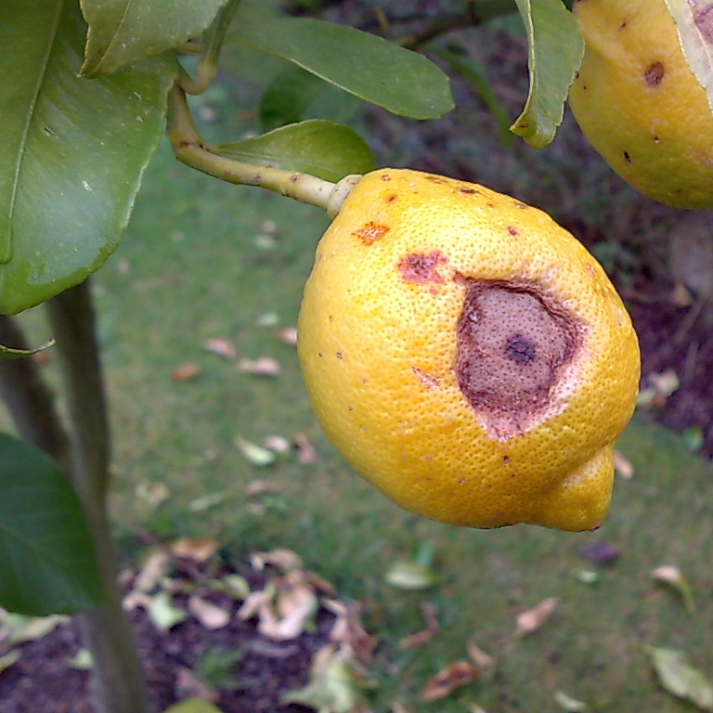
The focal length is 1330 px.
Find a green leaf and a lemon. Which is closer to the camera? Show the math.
Green leaf: pixel (355, 63), depth: about 31.9 cm
Lemon: pixel (467, 354), depth: about 28.4 cm
Compare the depths: 28.4 < 31.9
Closer: lemon
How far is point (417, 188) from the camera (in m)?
0.29
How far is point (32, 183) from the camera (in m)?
0.28
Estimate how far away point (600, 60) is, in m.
0.32
